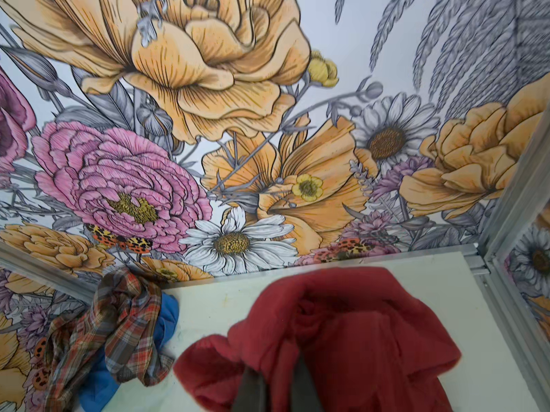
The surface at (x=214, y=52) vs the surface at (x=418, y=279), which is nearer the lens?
the surface at (x=214, y=52)
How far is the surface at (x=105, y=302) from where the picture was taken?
approx. 61.7 cm
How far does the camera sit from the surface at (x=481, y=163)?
approx. 37.2 cm
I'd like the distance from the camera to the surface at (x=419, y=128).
approx. 33.8 cm
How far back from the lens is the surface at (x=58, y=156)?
approx. 41.6 cm
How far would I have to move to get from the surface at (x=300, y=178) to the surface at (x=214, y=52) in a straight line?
approx. 21.8 cm
